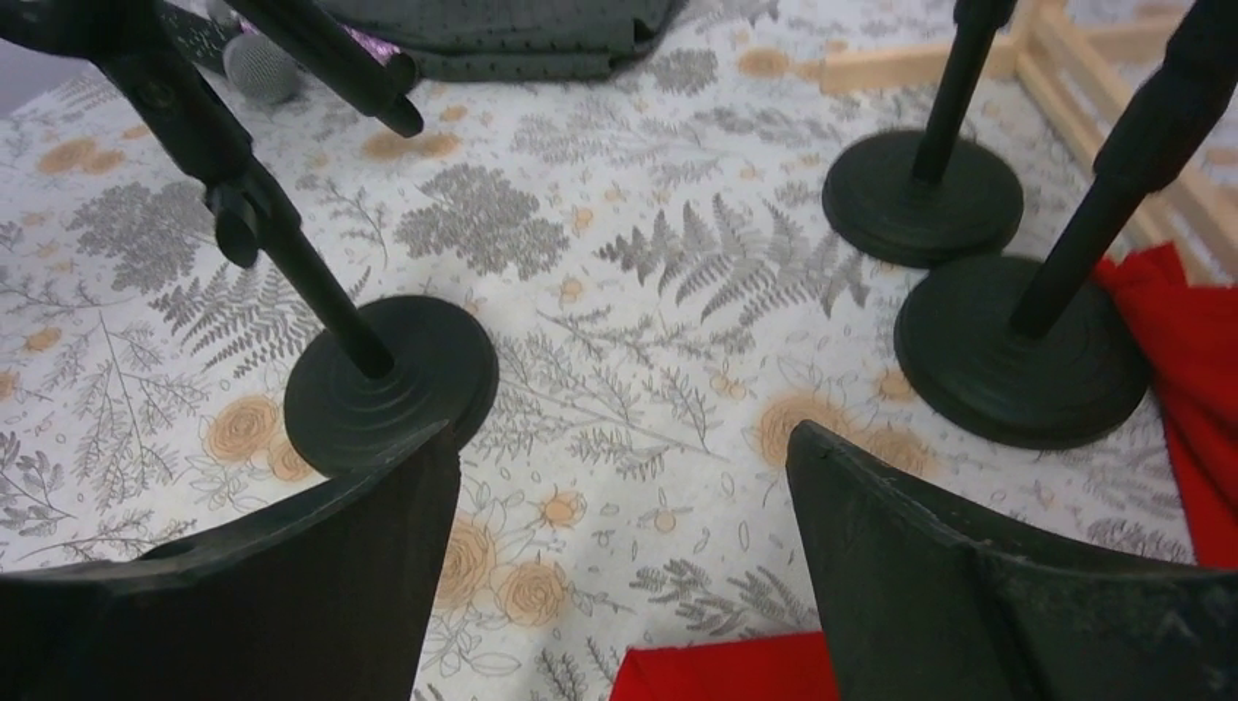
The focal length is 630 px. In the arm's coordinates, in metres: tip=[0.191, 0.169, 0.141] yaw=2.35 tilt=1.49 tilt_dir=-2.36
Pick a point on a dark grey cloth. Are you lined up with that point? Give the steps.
Dark grey cloth: at (475, 40)
Going straight down, the gripper lands at: (663, 594)
Offset right in the image ~ -0.129 m
Offset up in the image ~ 0.414 m
Image right, in the arm's axes = (cos(yaw), sin(yaw)) = (cos(2.35), sin(2.35)) = (-0.703, 0.711)
Image up, in the arm's axes = (-sin(yaw), cos(yaw)) = (-0.711, -0.703)
Move = offset right * image right + offset up * image up = -0.129 * (-0.703, 0.711) + 0.414 * (-0.711, -0.703) = (-0.204, -0.383) m
Target = tip + move = (0.191, 0.169) + (-0.204, -0.383) = (-0.013, -0.214) m
Length of the move = sqrt((-0.204)**2 + (-0.383)**2) = 0.434 m
Lined up (within 0.02 m)? 0.434 >= 0.02, so no
